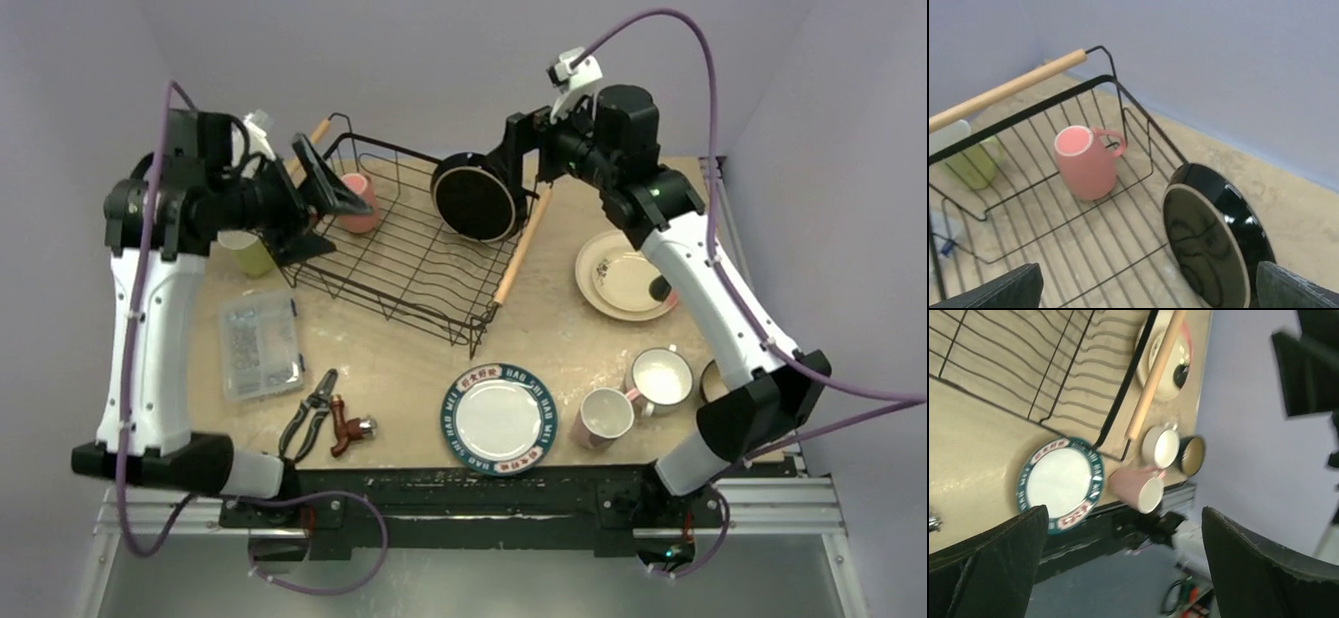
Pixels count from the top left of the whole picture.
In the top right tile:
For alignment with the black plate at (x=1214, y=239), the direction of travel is right.
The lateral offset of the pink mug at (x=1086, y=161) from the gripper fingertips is 0.088 m left.
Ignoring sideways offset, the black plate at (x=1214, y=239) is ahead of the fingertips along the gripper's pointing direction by 0.154 m.
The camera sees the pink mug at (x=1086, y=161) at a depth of 0.518 m.
